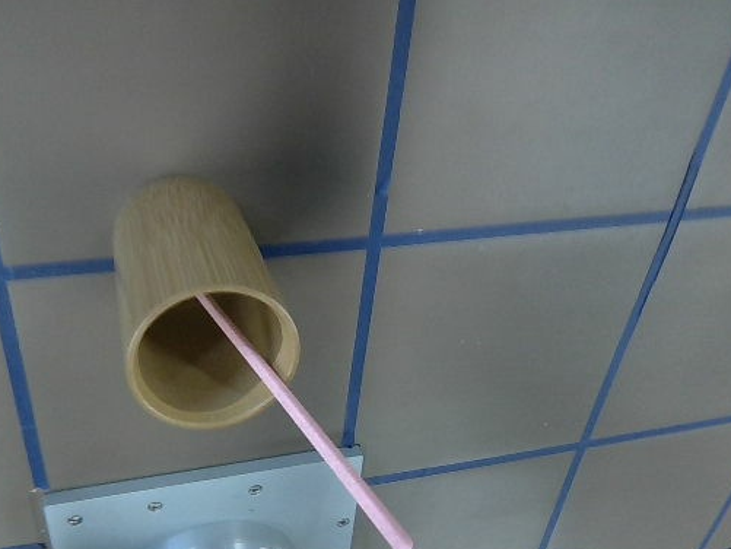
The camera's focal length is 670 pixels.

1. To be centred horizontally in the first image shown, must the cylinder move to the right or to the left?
Right.
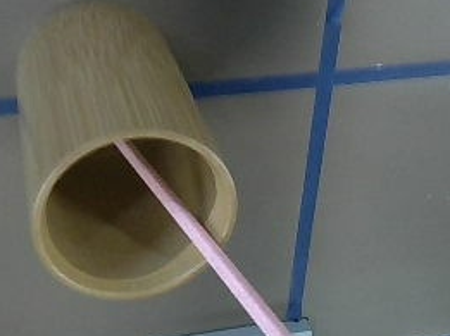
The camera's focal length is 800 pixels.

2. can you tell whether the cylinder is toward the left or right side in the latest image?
Left.
